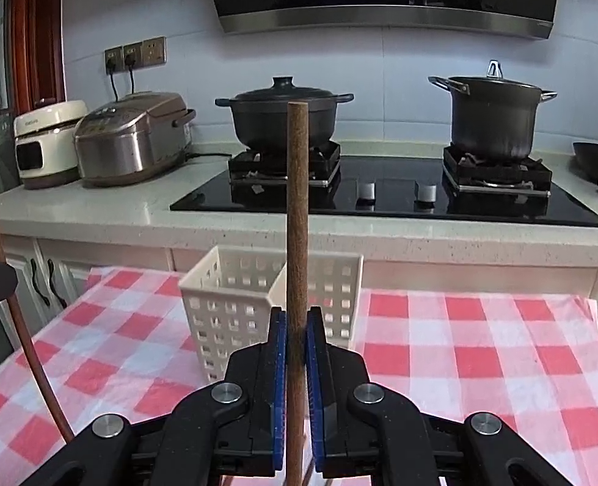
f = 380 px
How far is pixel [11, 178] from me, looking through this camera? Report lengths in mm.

1193 millimeters.

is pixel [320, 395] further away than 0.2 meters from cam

No.

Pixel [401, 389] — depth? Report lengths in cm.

37.0 centimeters.

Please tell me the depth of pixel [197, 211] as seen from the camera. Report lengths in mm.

640 millimeters.

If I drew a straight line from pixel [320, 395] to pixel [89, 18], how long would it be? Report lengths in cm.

148.2 centimeters.

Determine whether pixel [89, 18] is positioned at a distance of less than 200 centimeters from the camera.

Yes.

